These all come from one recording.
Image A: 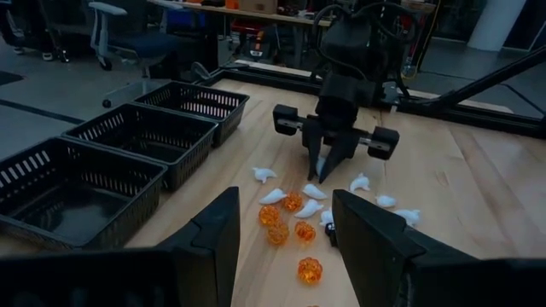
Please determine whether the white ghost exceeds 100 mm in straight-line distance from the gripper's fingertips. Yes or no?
Yes.
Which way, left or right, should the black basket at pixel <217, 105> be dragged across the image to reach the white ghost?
Right.
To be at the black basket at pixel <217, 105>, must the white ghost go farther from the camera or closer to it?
Farther.
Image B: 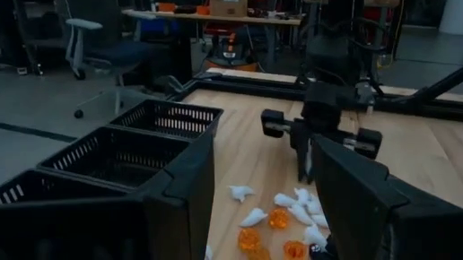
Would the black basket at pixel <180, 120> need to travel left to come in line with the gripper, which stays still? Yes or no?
No.
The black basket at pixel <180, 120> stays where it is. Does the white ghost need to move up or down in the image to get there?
Up.
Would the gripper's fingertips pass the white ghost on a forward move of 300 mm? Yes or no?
Yes.
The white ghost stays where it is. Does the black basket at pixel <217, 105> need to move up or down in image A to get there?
Down.
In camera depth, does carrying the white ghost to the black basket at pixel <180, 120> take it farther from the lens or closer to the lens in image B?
Farther.
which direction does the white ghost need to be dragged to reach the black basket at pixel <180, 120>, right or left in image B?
Left.
